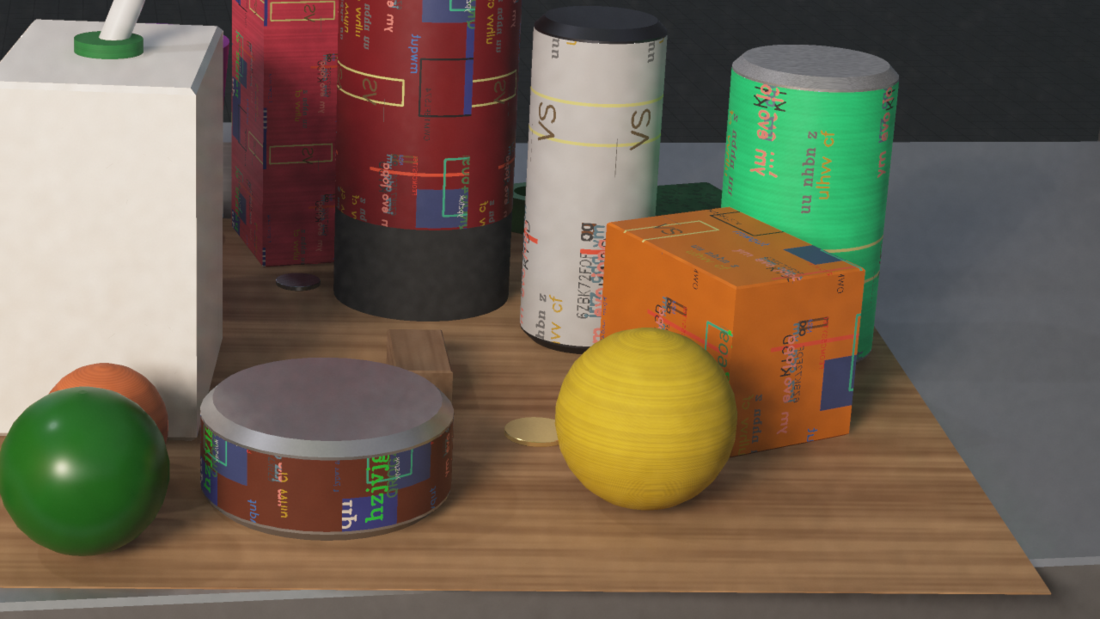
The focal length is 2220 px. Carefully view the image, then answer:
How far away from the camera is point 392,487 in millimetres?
719

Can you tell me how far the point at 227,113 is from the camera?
3993 millimetres

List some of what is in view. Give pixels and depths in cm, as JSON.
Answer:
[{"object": "box", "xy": [745, 315], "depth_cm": 78.7}]

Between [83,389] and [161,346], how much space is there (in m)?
0.090

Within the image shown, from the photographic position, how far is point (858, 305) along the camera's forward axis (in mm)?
813

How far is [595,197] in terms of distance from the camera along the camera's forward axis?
0.875m

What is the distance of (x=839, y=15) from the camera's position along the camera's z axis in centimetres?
513.3

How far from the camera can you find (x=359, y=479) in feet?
2.339

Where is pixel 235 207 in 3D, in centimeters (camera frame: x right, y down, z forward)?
(-14.6, -4.7, 103.1)

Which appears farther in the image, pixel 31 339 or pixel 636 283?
pixel 636 283

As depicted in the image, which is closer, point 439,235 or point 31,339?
point 31,339

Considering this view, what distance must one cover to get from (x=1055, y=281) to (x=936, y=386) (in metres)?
0.166

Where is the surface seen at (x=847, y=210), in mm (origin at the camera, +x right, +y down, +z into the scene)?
(116, -39, 867)

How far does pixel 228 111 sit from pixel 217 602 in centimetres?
339.3

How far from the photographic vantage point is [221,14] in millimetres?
4813

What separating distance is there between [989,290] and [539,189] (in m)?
0.242

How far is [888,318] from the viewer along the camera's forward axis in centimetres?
96.4
